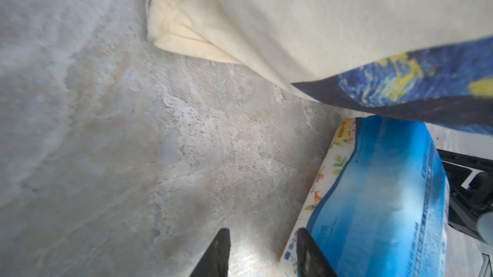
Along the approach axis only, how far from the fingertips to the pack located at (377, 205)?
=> About 15 millimeters.
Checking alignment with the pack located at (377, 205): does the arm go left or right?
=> Right.
